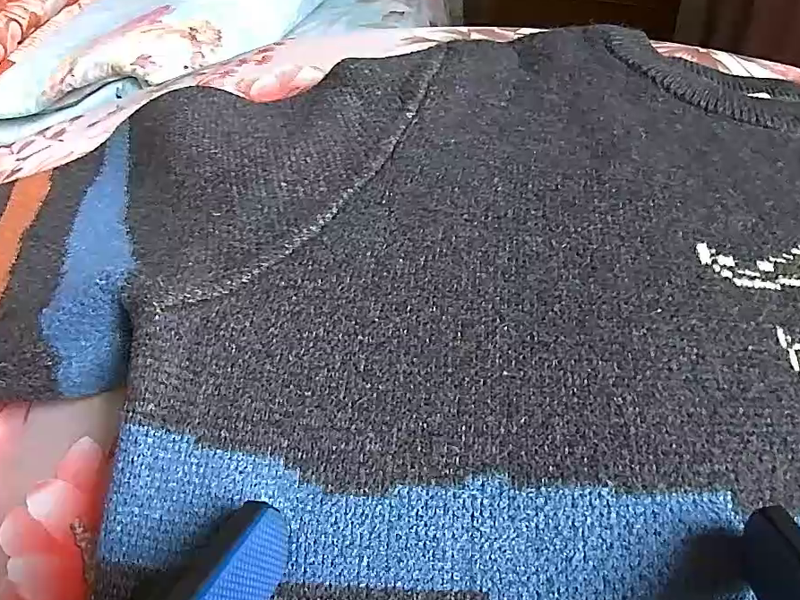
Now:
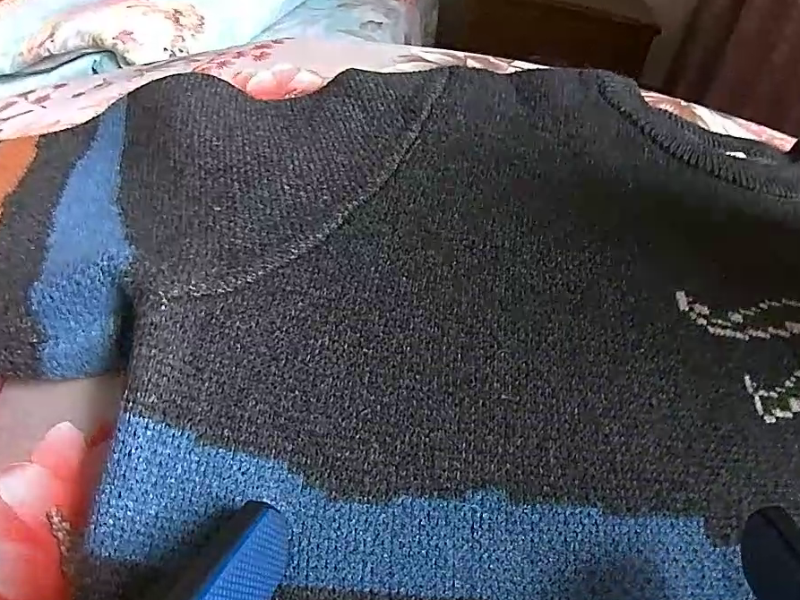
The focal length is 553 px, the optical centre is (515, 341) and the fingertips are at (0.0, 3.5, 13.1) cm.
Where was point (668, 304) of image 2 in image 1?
[688, 259]
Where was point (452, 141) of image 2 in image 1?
[452, 116]
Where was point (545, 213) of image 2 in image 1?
[551, 177]
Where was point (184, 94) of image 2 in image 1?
[180, 108]
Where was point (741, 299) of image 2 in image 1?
[771, 246]
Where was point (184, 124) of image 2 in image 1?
[183, 137]
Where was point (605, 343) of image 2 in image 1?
[617, 306]
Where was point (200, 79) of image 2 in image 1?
[195, 91]
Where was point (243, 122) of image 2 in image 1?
[241, 126]
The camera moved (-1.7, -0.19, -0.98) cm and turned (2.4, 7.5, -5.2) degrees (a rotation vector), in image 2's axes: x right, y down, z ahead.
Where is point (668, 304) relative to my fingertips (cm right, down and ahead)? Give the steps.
In image 1: (688, 259)
Lens distortion: small
Without the rotation = (688, 259) rotated by (-2.4, -7.5, 5.2) degrees = (616, 297)
Disparity in x = 616 − 668 = -52 px
Pixels from centre = 616 − 515 = 101 px
Depth = (focal length × move right − pixels from centre × move ahead) ÷ disparity = (553 × (-1.7) − 101 × (-0.98)) ÷ (-52) = (-940.1 − (-98.98)) ÷ (-52) = -841.12 ÷ (-52) = 16.2 cm
Right of the camera = (x − centre x) × depth ÷ focal length = (668 − 515) × 16.2 ÷ 553 = 4.5 cm
Down from the camera = (y − centre y) × depth ÷ focal length = (304 − 341) × 16.2 ÷ 553 = -1.1 cm
From the fingertips = (right, down, depth) − fingertips = (4.5, -1.1, 16.2) − (0.0, 3.5, 13.1) = (4.5, -4.6, 3.1) cm
Is that point where the fingertips would close? no
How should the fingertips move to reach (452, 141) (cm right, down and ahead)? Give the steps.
In image 1: (452, 116)
Lens distortion: small
Without the rotation = (452, 116) rotated by (-2.4, -7.5, 5.2) degrees = (399, 130)
Disparity in x = 399 − 452 = -53 px
Pixels from centre = 399 − 515 = -116 px
Depth = (focal length × move right − pixels from centre × move ahead) ÷ disparity = (553 × (-1.7) − (-116) × (-0.98)) ÷ (-53) = (-940.1 − 113.68) ÷ (-53) = -1053.78 ÷ (-53) = 19.9 cm
Right of the camera ≈ -2.3 cm
Down from the camera ≈ -7.5 cm
From the fingertips = (right, down, depth) − fingertips = (-2.3, -7.5, 19.9) − (0.0, 3.5, 13.1) = (-2.3, -11.0, 6.8) cm
Is that point where the fingertips would close? no
